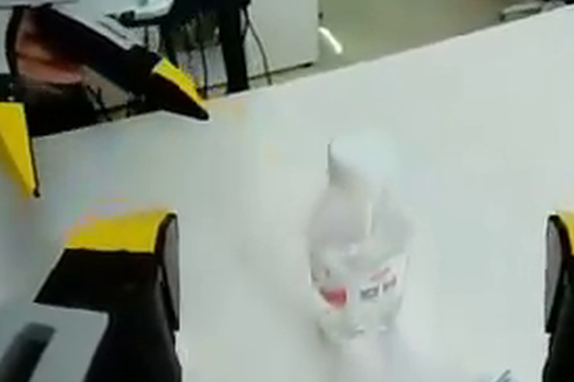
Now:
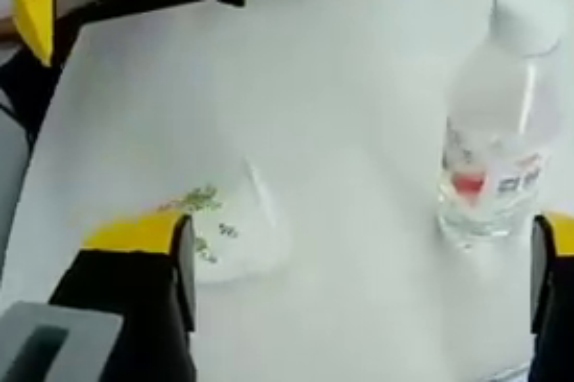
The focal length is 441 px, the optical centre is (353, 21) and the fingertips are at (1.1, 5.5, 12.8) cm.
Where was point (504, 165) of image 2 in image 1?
[361, 279]
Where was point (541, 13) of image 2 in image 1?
[370, 165]
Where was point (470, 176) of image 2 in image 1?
[333, 290]
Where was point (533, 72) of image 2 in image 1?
[370, 208]
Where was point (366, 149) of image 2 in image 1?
[247, 263]
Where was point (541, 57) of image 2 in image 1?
[375, 197]
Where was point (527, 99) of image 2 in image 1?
[367, 229]
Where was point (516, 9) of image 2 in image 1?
[347, 162]
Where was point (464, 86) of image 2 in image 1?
[320, 215]
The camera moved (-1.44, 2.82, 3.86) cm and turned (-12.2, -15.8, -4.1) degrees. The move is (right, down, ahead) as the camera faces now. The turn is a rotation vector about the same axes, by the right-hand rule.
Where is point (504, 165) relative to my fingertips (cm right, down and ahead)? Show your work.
In image 1: (361, 279)
Lens distortion: too large to triangulate
Depth ≈ 18.5 cm
Right of the camera ≈ 6.8 cm
Down from the camera ≈ 6.6 cm
From the fingertips = (right, down, depth) - fingertips = (6.8, 6.6, 18.5) - (1.1, 5.5, 12.8) = (5.7, 1.1, 5.7) cm
Between the fingers? no
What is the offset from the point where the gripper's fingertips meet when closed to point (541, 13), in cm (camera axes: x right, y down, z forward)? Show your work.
In image 1: (370, 165)
Lens distortion: too large to triangulate
Depth ≈ 16.5 cm
Right of the camera ≈ 7.5 cm
Down from the camera ≈ -0.3 cm
From the fingertips = (right, down, depth) - fingertips = (7.5, -0.3, 16.5) - (1.1, 5.5, 12.8) = (6.4, -5.8, 3.7) cm
Between the fingers? no
